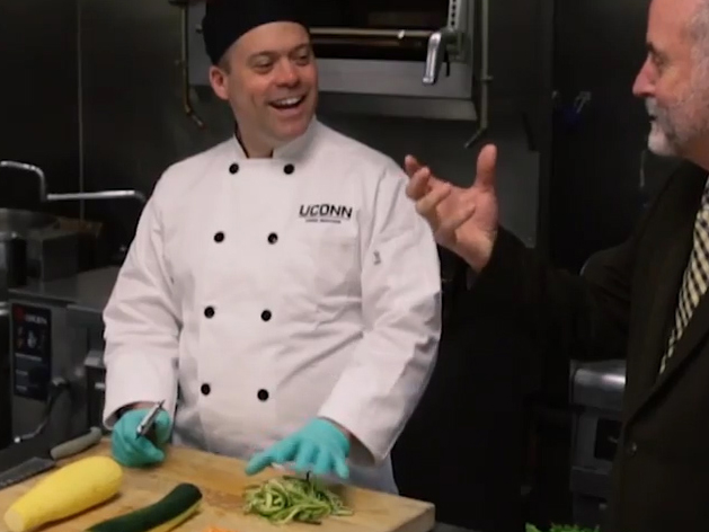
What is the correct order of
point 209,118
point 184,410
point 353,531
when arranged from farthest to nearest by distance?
point 209,118, point 184,410, point 353,531

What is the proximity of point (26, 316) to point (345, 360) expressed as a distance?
1.22 metres

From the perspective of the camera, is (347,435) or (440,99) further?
(440,99)

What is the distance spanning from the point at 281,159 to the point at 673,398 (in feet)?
2.62

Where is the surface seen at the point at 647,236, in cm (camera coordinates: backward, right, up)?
(-166, 39, 4)

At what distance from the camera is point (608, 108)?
9.25ft

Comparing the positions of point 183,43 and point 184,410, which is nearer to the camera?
point 184,410

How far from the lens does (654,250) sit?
5.33 feet

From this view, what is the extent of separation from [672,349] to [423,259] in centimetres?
46

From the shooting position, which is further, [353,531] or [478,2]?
[478,2]

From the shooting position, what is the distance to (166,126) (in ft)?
11.3

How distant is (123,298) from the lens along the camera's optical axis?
1.97m

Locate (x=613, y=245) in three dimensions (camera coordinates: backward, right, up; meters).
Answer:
(-2.86, 0.59, 0.05)

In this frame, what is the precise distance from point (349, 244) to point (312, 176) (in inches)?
5.6

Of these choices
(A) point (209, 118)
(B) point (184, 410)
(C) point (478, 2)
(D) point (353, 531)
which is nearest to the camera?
(D) point (353, 531)

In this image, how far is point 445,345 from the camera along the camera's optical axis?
104 inches

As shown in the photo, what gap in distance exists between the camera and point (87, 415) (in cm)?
282

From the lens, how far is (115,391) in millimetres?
1850

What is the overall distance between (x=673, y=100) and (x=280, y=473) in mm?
693

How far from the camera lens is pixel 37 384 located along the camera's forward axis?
290cm

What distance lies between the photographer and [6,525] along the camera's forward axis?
1.47 m

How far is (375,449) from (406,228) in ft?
1.16

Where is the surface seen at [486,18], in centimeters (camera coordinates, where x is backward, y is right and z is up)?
(-265, 28, 52)
